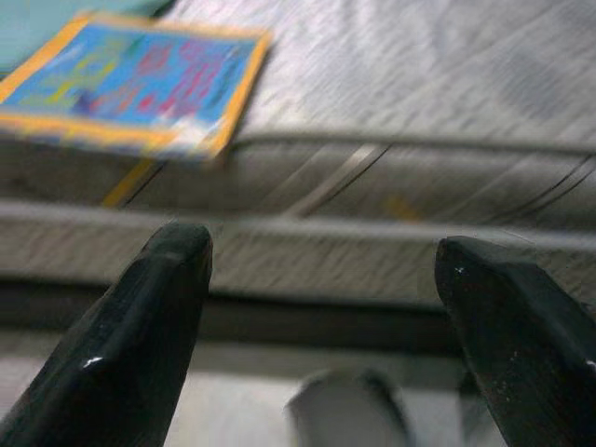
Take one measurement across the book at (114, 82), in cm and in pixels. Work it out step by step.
Physical size ≈ 18.3 cm
Edges: (12, 71), (247, 98)
Apparent size = √((247 - 12)² + (98 - 71)²) = 237 px
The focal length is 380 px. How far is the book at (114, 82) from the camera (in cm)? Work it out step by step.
Depth = focal length × physical size / apparent size = 380 × 18.3 / 237 = 29.3 cm
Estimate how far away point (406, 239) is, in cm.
29.2
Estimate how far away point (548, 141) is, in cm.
25.7
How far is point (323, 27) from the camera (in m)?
0.348
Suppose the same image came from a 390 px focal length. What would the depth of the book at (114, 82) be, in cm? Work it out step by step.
Depth = focal length × physical size / apparent size = 390 × 18.3 / 237 = 30.1 cm
